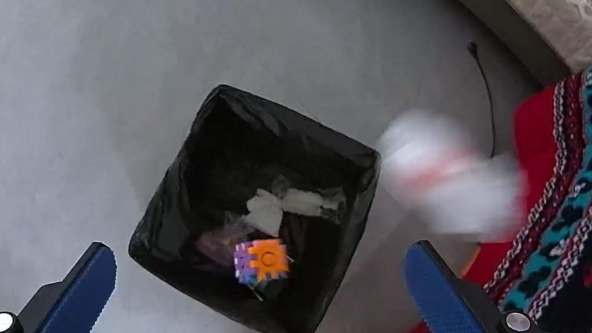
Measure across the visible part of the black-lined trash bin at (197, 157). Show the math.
True size ≈ 32.6 cm
Opposite edges: (168, 167), (351, 259)
Size in pixels = √((351 - 168)² + (259 - 167)²) = 205 px
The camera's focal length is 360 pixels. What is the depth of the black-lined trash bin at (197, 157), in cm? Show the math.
Distance from the camera = focal length × true size / size in pixels = 360 × 32.6 / 205 = 57.2 cm
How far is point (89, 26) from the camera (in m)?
0.915
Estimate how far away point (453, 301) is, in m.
0.077
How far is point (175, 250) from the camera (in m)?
0.549
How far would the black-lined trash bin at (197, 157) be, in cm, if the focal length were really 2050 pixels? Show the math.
Distance from the camera = focal length × true size / size in pixels = 2050 × 32.6 / 205 = 326.0 cm
